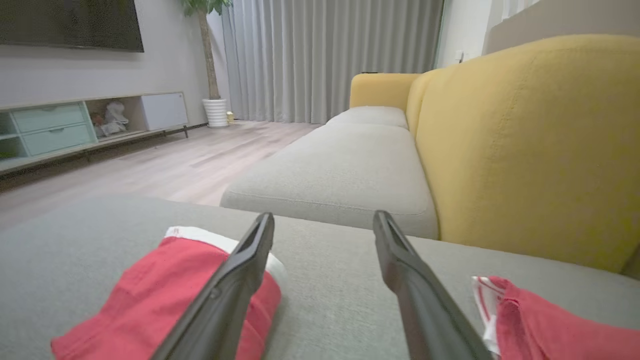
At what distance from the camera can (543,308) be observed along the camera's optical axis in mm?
197

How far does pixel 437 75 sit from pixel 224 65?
138.20 inches

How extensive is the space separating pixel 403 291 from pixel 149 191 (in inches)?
67.21

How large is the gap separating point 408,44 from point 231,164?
2.744 meters

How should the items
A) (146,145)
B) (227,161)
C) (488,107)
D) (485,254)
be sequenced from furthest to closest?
(146,145) > (227,161) > (488,107) > (485,254)

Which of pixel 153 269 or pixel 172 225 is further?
pixel 172 225

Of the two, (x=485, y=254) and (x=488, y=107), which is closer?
(x=485, y=254)

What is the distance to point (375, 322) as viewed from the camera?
0.769ft

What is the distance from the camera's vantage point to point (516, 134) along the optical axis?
0.381m

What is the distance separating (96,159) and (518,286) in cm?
283.8

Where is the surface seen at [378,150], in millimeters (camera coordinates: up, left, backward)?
(176, -206, -881)

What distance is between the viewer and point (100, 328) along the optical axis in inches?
7.47

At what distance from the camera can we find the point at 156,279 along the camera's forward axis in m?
0.216

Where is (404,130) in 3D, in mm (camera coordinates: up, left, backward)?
(386, -465, -1370)

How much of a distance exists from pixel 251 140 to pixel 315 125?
47.36 inches

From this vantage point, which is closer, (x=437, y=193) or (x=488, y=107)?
(x=488, y=107)

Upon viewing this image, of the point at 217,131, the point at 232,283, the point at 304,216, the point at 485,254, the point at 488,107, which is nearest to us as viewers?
the point at 232,283

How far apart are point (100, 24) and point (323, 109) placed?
2569 mm

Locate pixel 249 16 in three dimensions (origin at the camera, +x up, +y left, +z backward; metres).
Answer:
(2.573, 1.001, -3.395)

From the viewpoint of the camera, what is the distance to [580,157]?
0.356 metres

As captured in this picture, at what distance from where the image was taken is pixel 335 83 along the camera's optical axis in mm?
3498

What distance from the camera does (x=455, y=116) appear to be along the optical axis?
1.982ft

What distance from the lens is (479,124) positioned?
17.24 inches
